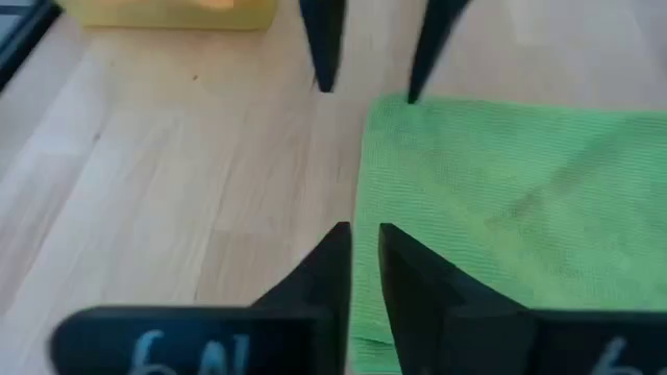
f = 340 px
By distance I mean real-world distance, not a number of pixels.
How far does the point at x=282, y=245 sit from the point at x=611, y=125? 8.1 in
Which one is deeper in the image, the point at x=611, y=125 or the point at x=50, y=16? The point at x=50, y=16
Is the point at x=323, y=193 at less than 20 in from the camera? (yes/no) Yes
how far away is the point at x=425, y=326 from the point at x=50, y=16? 15.1 in
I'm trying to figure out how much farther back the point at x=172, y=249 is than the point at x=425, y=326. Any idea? 4.6 in
